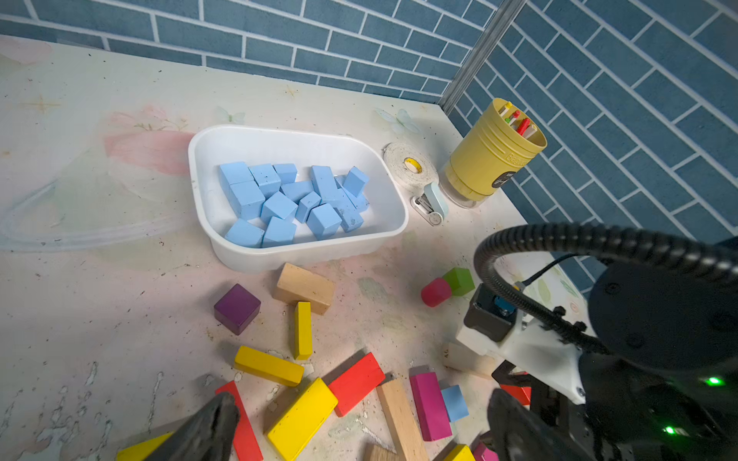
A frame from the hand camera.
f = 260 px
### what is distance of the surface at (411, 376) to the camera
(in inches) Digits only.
12

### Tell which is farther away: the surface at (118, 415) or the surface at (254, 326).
surface at (254, 326)

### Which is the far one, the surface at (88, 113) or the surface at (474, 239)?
surface at (474, 239)

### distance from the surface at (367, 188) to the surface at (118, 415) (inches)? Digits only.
14

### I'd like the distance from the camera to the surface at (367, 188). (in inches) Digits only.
16

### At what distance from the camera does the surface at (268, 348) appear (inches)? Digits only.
10

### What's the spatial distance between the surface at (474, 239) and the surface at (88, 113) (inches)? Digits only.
23

